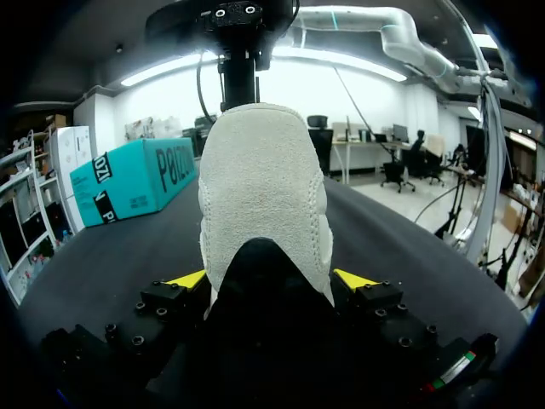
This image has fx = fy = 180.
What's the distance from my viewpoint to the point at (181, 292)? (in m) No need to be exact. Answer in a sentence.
Along the camera's viewing axis, the point at (181, 292) is 0.07 m out.
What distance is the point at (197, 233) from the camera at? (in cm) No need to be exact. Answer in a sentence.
The camera is separated from the point at (197, 233) by 23 cm.
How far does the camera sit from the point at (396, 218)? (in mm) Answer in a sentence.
The z-distance from the camera to the point at (396, 218) is 214 mm.
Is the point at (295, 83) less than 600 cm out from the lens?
Yep.
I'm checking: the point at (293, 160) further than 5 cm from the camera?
Yep.
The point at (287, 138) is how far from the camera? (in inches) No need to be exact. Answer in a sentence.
In this image, the depth of the point at (287, 138) is roughly 3 in.
